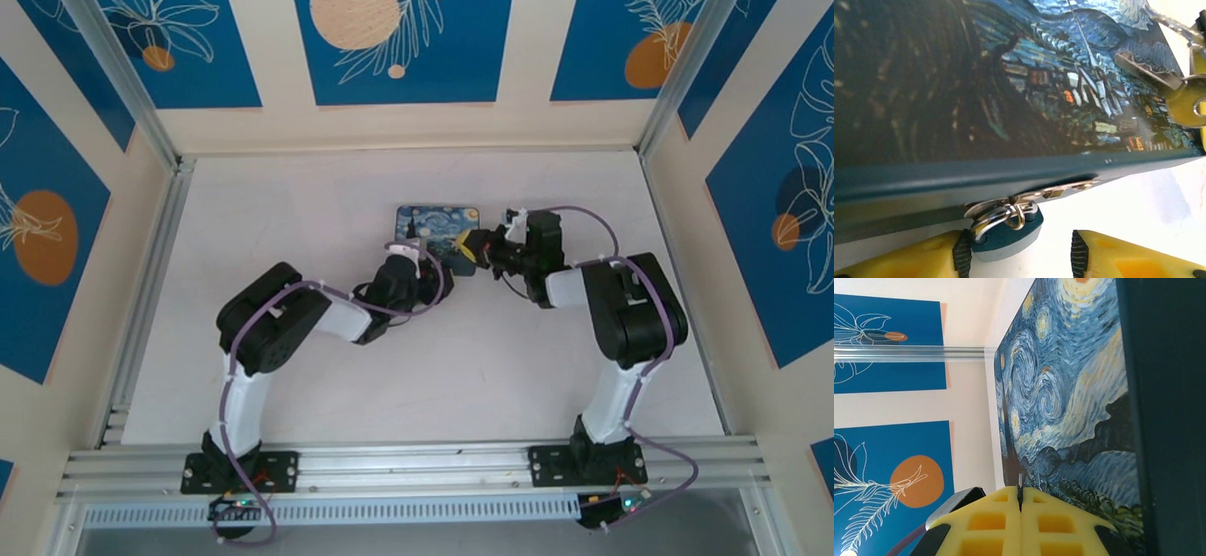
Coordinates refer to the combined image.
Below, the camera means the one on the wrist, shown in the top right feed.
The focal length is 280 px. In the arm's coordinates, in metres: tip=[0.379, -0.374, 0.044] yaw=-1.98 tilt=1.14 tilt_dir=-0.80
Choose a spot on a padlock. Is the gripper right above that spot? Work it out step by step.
Padlock: pixel (1008, 241)
Going straight down, the gripper lands at: (1020, 243)
Offset right in the picture ~ -0.004 m
Offset up in the picture ~ 0.000 m
Picture right, in the arm's axes = (cos(yaw), sin(yaw)) = (cos(-1.98), sin(-1.98)) = (-0.398, -0.917)
Picture up, in the arm's axes = (-sin(yaw), cos(yaw)) = (0.917, -0.398)
Move = offset right * picture right + offset up * picture up = -0.004 * (-0.398, -0.917) + 0.000 * (0.917, -0.398) = (0.002, 0.004) m
New position = tip + move = (0.379, -0.374) + (0.002, 0.004) = (0.381, -0.370) m
Distance to move = sqrt(0.002**2 + 0.004**2) = 0.004 m
Lined up (within 0.02 m)? 0.004 < 0.02, so yes
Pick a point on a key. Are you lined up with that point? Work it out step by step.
Key: pixel (1186, 101)
Going straight down, the gripper lands at: (1020, 243)
Offset right in the picture ~ 0.018 m
Offset up in the picture ~ 0.034 m
Picture right, in the arm's axes = (cos(yaw), sin(yaw)) = (cos(-1.98), sin(-1.98)) = (-0.398, -0.917)
Picture up, in the arm's axes = (-sin(yaw), cos(yaw)) = (0.917, -0.398)
Move = offset right * picture right + offset up * picture up = 0.018 * (-0.398, -0.917) + 0.034 * (0.917, -0.398) = (0.024, -0.030) m
New position = tip + move = (0.379, -0.374) + (0.024, -0.030) = (0.403, -0.404) m
Distance to move = sqrt(0.024**2 + (-0.030)**2) = 0.038 m
Lined up (within 0.02 m)? 0.038 >= 0.02, so no
